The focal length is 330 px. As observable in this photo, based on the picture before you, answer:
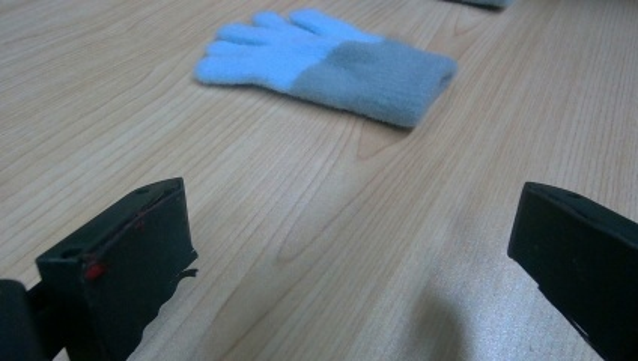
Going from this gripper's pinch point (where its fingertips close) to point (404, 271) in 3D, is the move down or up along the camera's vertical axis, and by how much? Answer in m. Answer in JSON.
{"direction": "down", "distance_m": 0.025}

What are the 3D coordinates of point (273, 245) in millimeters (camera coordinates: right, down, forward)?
(-17, 24, 123)

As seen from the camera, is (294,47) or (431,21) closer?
(294,47)

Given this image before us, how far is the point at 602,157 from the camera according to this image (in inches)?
5.94

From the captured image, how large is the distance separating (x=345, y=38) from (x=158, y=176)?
125 mm

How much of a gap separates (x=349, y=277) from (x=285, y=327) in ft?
0.09

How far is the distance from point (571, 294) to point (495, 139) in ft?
0.34

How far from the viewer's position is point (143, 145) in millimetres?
151

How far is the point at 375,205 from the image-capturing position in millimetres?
134

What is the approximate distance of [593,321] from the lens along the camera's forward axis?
0.07 m

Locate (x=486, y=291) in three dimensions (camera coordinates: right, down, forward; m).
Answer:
(0.059, 0.038, 0.113)

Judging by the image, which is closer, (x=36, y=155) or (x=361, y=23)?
(x=36, y=155)

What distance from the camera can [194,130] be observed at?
15.8 cm

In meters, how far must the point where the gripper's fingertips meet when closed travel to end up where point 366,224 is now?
0.02

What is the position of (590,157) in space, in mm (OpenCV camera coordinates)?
(126, -11, 151)

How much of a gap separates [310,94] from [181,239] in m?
0.10

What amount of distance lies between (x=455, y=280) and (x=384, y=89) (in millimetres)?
89

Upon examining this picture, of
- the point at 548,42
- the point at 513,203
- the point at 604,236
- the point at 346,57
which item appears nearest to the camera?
the point at 604,236

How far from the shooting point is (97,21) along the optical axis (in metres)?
0.22

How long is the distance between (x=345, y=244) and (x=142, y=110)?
124 mm

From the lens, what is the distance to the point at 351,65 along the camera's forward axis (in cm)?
16.7

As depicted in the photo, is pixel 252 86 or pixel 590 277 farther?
pixel 252 86

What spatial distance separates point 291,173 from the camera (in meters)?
0.14

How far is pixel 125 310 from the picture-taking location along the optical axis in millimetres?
63

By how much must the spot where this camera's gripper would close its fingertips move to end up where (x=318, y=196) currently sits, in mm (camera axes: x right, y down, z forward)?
(-10, -1, 22)

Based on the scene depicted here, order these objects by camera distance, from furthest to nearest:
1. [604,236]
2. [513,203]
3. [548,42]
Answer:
[548,42] → [513,203] → [604,236]

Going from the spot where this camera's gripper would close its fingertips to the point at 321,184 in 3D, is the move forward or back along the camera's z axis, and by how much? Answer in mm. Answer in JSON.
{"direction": "forward", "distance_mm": 26}
